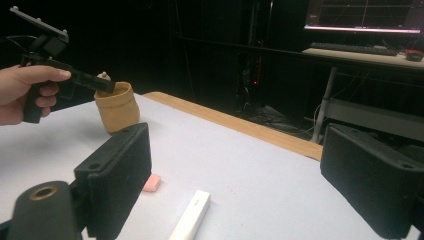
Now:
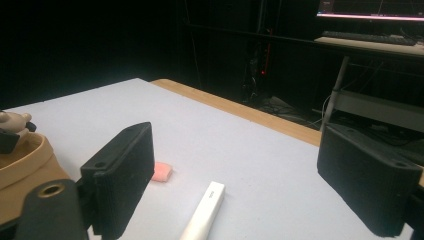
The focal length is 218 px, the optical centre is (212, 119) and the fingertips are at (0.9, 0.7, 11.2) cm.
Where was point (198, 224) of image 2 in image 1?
[183, 231]
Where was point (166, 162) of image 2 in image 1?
[155, 173]
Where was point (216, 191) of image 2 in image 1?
[201, 199]
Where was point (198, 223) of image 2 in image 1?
[182, 230]
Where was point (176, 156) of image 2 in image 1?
[165, 167]
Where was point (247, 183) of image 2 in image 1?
[232, 191]
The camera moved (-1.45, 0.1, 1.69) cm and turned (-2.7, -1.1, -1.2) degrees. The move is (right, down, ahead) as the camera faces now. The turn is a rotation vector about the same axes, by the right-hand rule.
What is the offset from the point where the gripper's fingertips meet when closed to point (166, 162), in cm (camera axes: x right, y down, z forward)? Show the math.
Same point in image 1: (155, 173)
Lens distortion: small
Corrected for the turn = (155, 173) rotated by (2.7, 1.1, 1.2) degrees = (159, 161)
Parallax in x = 159 - 166 = -7 px, too small to triangulate
Depth by eye ≈ 32.6 cm
Right of the camera = (x - centre x) × depth / focal length = (166 - 212) × 32.6 / 218 = -6.9 cm
Down from the camera = (y - centre y) × depth / focal length = (162 - 119) × 32.6 / 218 = 6.4 cm
Offset = (right, down, depth) - fingertips = (-6.9, 6.4, 32.6) - (0.9, 0.7, 11.2) = (-7.8, 5.7, 21.4) cm
Between the fingers? no
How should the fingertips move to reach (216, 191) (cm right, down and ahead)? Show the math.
Same point in image 1: (201, 199)
Lens distortion: small
Corrected for the turn = (201, 199) rotated by (2.7, 1.1, 1.2) degrees = (204, 187)
Parallax in x = 204 - 216 = -12 px
Pixels from centre = 204 - 212 = -8 px
Depth = (focal length × move right - pixels from centre × move ahead) / parallax = (218 × (-1.45) - (-8) × 1.69) / (-12) = (-316.1 - (-13.52)) / (-12) = -302.58 / (-12) = 25.2 cm
Right of the camera = (x - centre x) × depth / focal length = (216 - 212) × 25.2 / 218 = 0.5 cm
Down from the camera = (y - centre y) × depth / focal length = (191 - 119) × 25.2 / 218 = 8.3 cm
Offset = (right, down, depth) - fingertips = (0.5, 8.3, 25.2) - (0.9, 0.7, 11.2) = (-0.4, 7.6, 14.0) cm
Between the fingers? no
